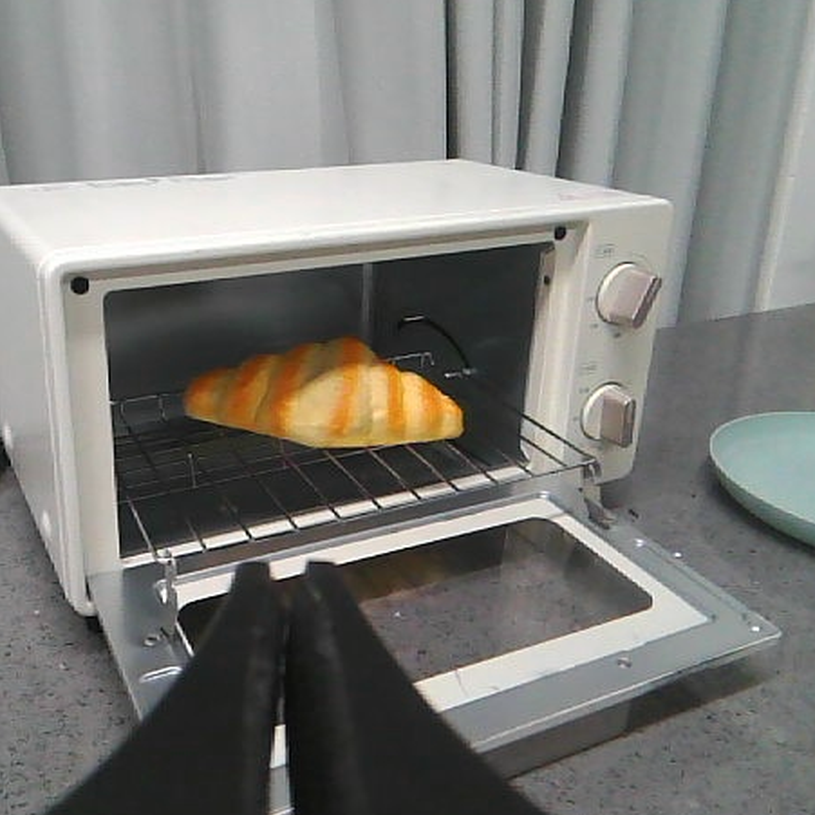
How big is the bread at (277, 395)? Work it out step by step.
Physical span ~ 13.9 cm
Edges: (184, 400), (434, 388)
Apparent span = sqrt((434 - 184)**2 + (400 - 388)**2) = 250 px
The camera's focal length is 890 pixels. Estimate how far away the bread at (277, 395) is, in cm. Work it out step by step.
Distance from the camera = focal length * physical span / apparent span = 890 * 13.9 / 250 = 49.5 cm
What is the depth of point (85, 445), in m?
0.401
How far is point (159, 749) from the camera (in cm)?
7.2
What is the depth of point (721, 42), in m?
0.867
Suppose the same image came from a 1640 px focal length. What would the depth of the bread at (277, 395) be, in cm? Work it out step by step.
Distance from the camera = focal length * physical span / apparent span = 1640 * 13.9 / 250 = 91.2 cm
